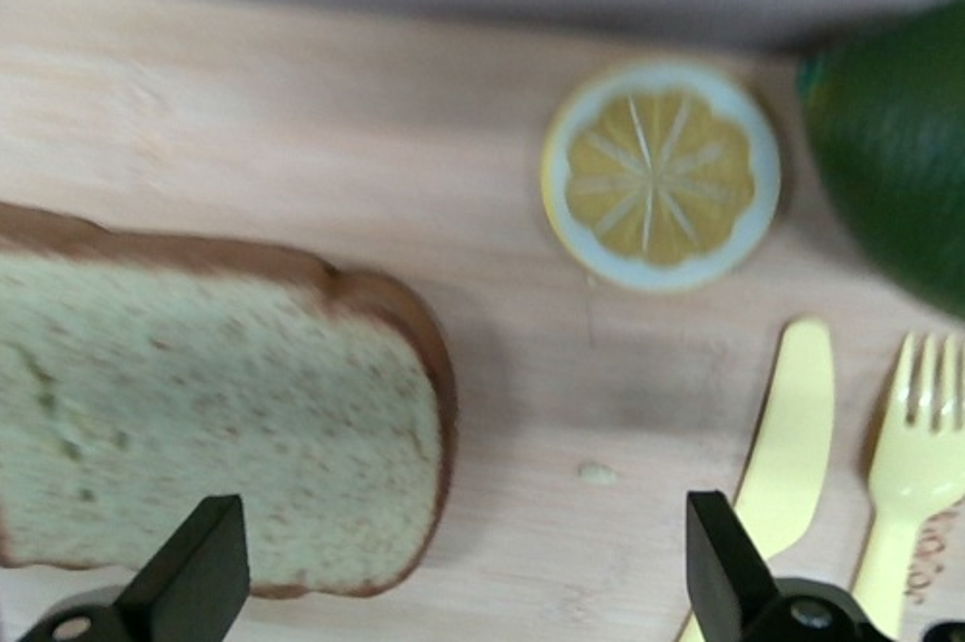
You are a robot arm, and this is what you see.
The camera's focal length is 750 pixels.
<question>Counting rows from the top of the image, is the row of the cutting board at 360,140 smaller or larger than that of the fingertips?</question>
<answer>smaller</answer>
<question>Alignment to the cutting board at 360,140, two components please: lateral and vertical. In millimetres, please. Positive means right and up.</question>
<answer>(-29, 79)</answer>
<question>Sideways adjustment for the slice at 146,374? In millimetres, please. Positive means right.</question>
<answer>-91</answer>
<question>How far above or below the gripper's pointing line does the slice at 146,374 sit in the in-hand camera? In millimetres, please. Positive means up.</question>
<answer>15</answer>
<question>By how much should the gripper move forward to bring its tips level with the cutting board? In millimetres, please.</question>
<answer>38</answer>
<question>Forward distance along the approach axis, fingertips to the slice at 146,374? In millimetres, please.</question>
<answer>44</answer>
